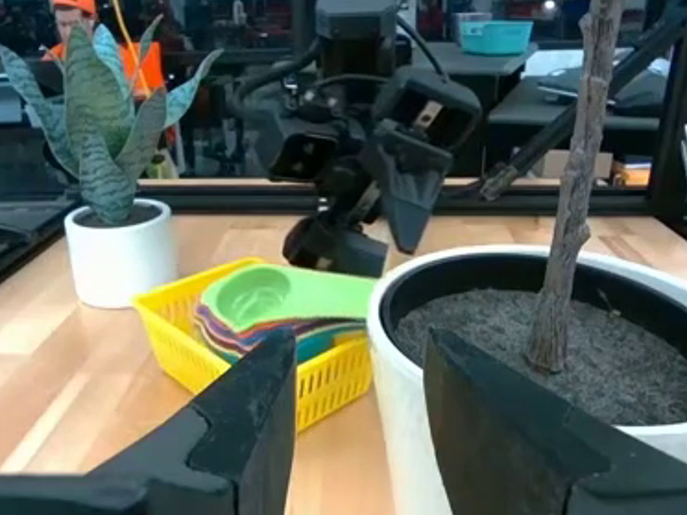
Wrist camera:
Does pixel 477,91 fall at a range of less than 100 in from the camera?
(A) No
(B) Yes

(B)

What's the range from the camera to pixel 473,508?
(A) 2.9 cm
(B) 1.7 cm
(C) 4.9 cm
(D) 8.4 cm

(D)

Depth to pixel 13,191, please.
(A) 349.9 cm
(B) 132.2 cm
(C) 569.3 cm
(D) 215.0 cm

(A)

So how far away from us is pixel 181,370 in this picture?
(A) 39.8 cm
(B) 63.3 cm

(A)

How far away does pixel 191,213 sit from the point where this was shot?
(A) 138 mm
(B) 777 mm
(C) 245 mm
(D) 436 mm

(B)

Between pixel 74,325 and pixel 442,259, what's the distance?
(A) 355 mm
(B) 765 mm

(A)

